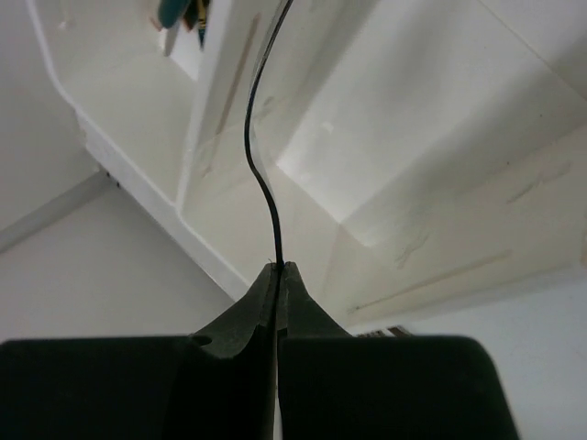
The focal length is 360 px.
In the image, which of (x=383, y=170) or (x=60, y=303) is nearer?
(x=383, y=170)

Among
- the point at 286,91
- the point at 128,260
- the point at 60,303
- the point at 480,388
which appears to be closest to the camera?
the point at 480,388

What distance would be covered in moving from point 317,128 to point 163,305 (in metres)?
0.60

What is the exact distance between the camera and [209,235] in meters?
0.27

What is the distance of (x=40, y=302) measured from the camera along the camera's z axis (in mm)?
659

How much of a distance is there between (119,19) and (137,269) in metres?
0.57

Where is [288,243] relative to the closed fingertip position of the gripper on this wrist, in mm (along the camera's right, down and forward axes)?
(0, -3, 136)

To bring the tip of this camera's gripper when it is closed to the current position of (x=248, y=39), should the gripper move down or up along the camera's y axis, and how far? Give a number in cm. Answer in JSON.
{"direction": "up", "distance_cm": 9.0}

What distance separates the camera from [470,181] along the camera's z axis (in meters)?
0.20

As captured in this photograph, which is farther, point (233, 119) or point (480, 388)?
point (233, 119)

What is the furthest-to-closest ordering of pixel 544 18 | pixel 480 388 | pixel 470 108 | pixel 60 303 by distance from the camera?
pixel 60 303 > pixel 470 108 > pixel 544 18 > pixel 480 388

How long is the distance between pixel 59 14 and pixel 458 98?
25.0 centimetres

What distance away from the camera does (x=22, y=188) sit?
613 millimetres

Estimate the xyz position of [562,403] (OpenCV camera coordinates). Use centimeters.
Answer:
(20.4, 13.8, 27.4)

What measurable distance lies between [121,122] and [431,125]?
0.744ft

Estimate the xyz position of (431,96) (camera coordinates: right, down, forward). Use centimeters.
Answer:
(7.0, -6.5, 18.5)

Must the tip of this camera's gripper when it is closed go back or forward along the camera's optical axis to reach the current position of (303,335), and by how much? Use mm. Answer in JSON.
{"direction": "back", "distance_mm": 74}

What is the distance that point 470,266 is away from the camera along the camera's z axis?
6.08 inches

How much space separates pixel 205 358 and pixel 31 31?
0.56m

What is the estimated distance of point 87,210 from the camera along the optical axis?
764 millimetres

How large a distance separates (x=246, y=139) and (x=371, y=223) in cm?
11.5

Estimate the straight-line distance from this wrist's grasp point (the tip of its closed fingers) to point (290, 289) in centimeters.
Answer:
4.1

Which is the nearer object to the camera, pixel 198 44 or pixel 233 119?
pixel 233 119

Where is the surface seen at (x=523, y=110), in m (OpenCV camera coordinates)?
(0.104, -0.051, 0.163)

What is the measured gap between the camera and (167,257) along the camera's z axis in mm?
777

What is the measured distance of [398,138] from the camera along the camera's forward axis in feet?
0.70

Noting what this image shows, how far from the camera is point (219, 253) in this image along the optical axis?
0.877 ft
